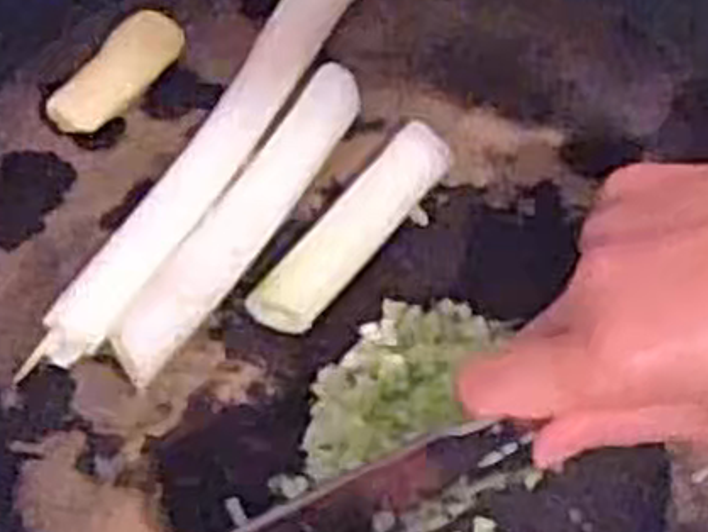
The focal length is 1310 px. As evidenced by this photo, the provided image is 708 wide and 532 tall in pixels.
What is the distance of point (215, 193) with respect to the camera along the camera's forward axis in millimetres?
494

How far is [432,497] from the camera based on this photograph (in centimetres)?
45.7

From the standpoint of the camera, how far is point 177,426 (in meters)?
0.478

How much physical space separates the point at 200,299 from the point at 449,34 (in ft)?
0.492

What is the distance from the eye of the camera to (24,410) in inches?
18.74

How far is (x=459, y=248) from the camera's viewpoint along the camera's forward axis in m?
0.501

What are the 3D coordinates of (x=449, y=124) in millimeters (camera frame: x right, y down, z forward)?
(37, -55, 515)

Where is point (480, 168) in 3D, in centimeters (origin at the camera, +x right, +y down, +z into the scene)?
(4.8, -3.7, 50.7)

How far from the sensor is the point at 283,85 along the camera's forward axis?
513 millimetres

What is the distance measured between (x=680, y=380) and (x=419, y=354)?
0.434ft

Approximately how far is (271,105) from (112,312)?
3.99 inches

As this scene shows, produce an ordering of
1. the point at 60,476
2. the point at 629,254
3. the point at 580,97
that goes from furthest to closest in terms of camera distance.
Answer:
the point at 580,97
the point at 60,476
the point at 629,254

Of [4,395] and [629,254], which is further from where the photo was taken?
[4,395]

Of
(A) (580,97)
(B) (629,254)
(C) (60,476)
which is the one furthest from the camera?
(A) (580,97)

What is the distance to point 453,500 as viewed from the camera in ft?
1.503

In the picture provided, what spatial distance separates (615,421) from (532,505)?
99 millimetres

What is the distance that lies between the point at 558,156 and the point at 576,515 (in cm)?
13.8

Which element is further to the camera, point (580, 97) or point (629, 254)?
point (580, 97)

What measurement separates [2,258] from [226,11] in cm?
13.5

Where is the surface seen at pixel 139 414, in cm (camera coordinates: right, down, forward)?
(-7.9, 5.4, 47.9)

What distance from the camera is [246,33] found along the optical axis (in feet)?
1.752

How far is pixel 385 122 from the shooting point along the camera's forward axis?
0.514 meters

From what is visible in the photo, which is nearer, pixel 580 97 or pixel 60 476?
pixel 60 476
